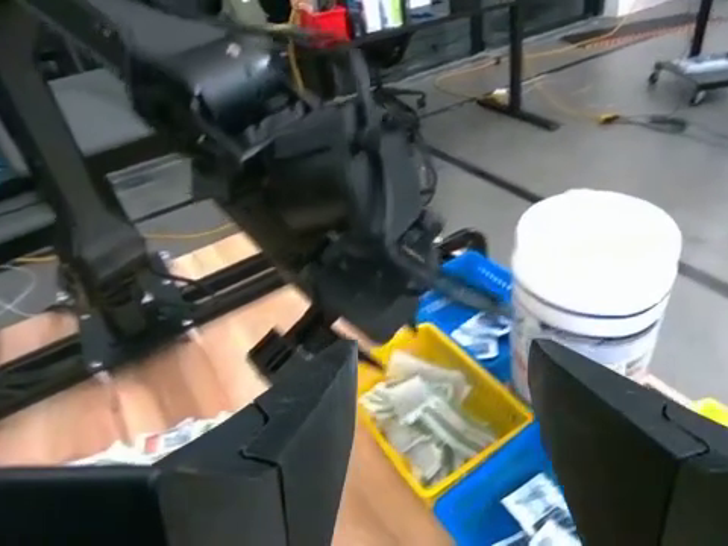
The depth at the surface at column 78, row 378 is 59 centimeters.
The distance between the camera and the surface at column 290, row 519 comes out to 6 centimeters.
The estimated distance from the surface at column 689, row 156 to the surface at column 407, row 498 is 281 centimeters.
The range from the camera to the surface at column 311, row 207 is 27 centimeters.
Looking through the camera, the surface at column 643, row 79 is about 342 centimeters away.
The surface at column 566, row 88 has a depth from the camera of 349 centimeters.
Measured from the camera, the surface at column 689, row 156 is 248 centimeters away.
